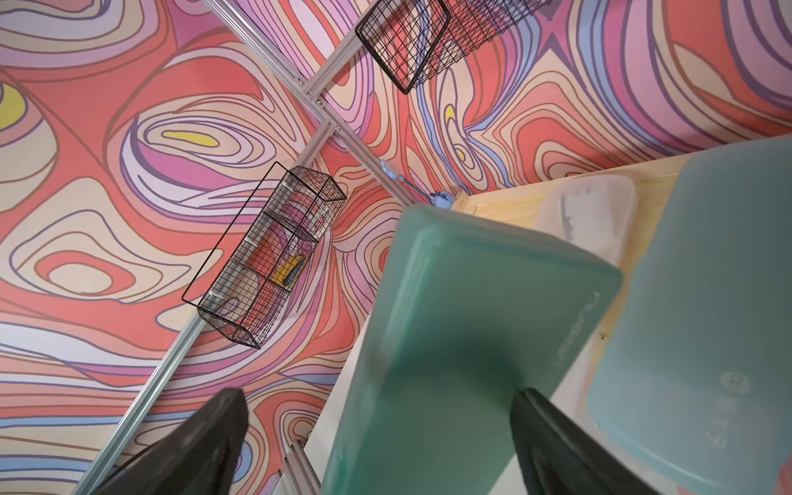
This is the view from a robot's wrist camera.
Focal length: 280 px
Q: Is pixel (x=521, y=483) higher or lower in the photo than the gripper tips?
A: lower
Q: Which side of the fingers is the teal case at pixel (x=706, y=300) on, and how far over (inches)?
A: right 7.8 inches
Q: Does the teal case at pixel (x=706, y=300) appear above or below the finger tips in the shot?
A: above
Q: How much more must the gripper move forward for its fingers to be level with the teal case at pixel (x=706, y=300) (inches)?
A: 3.1 inches
